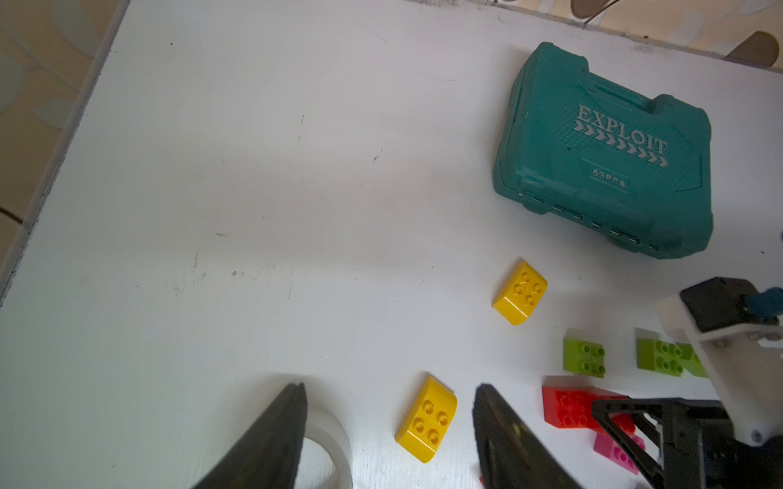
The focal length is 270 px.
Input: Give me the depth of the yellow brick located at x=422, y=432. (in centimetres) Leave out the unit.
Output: 24.2
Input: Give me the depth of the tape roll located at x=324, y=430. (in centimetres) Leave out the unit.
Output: 21.3
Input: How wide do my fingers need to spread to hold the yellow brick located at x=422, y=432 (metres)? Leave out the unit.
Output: 0.036
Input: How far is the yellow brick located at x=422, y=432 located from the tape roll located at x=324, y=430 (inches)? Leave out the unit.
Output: 3.4
